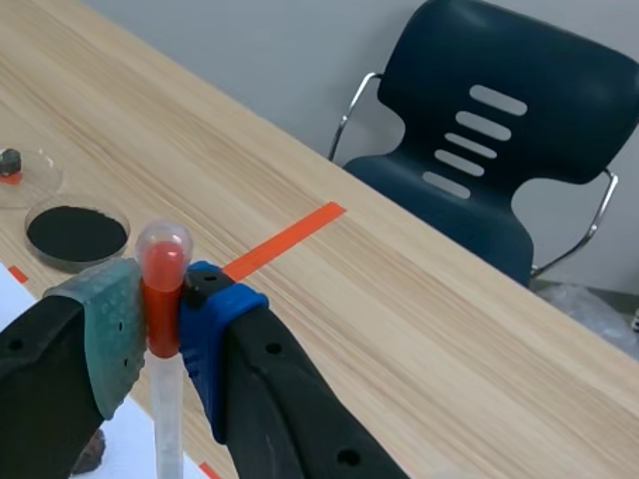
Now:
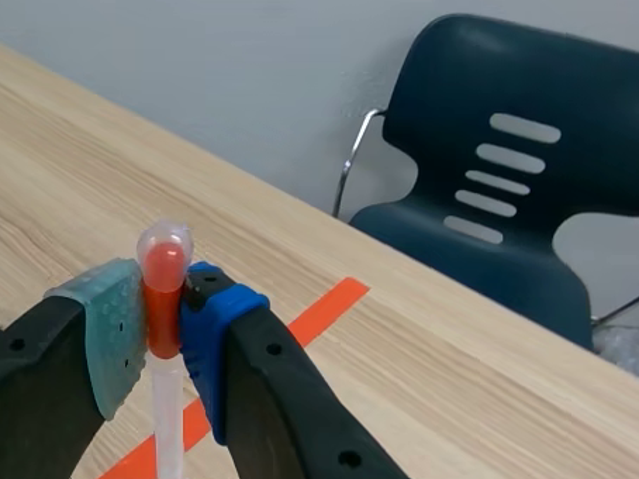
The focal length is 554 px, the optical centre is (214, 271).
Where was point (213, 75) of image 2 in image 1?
[235, 28]
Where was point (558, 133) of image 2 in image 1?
[525, 107]
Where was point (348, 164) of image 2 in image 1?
[345, 118]
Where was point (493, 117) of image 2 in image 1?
[473, 88]
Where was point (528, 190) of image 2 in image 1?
[495, 155]
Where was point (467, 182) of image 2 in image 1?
[446, 143]
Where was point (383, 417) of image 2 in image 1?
[343, 287]
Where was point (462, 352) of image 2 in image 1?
[402, 256]
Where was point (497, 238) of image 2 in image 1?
[465, 194]
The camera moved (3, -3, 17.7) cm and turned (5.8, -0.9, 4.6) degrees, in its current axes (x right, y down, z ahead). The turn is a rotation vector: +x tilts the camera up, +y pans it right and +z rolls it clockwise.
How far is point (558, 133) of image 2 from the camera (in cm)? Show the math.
Match in image 1: (525, 107)
Lens distortion: small
With the camera's turn undone = (525, 107) rotated by (-5.8, 0.9, -4.6) degrees = (516, 141)
Shift in x = 516 − 558 = -42 px
Pixels from centre = 516 − 214 = 302 px
Depth = (focal length × move right − pixels from centre × move ahead) / shift = (554 × 3 − 302 × 17.7) / (-42) = (1662 − 5345.4) / (-42) = -3683.4 / (-42) = 87.7 cm
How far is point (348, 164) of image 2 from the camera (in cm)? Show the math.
Match in image 1: (345, 118)
Lens distortion: small
With the camera's turn undone = (345, 118) rotated by (-5.8, 0.9, -4.6) degrees = (341, 166)
Shift in x = 341 − 348 = -7 px, too small to triangulate
Estimated depth ≈ 94.5 cm
